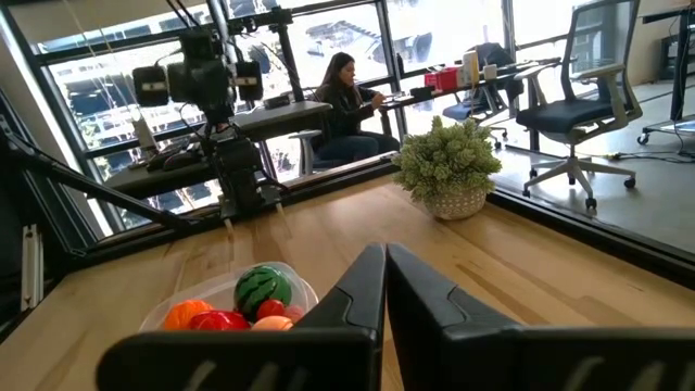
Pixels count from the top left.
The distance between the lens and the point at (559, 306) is 33.9 cm.
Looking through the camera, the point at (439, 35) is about 361.2 cm away.
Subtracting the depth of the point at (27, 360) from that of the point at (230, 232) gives 25.5 cm.
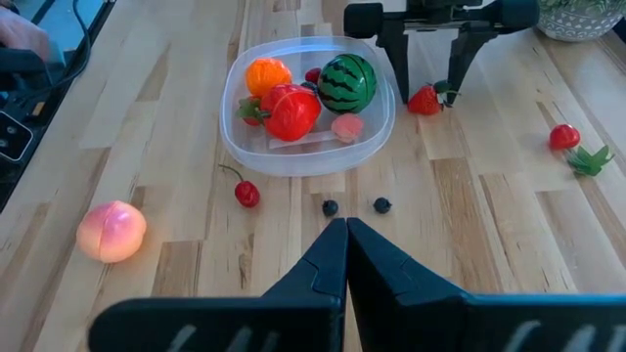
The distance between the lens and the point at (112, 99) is 40.4 cm.
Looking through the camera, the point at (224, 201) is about 31.7 cm away.
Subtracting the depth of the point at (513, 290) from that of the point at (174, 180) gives 6.8 cm.
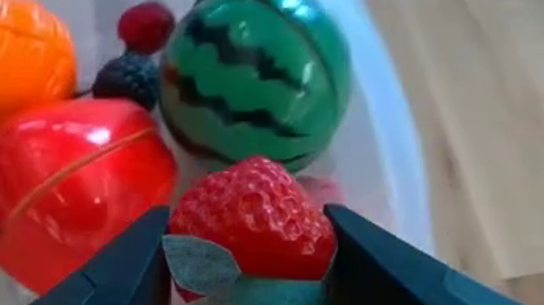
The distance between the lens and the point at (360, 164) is 20.0 cm.
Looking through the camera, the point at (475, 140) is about 21.0 cm away.
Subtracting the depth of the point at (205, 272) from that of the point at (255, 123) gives 5.0 cm.
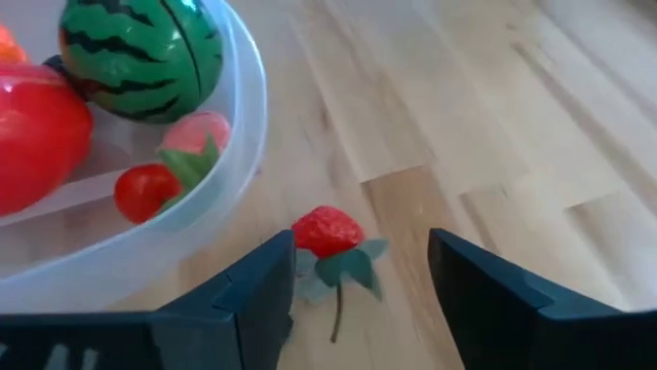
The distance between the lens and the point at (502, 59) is 21.8 cm.
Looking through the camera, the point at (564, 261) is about 16.0 cm away.
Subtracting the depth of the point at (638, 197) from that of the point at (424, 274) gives -3.1 cm.
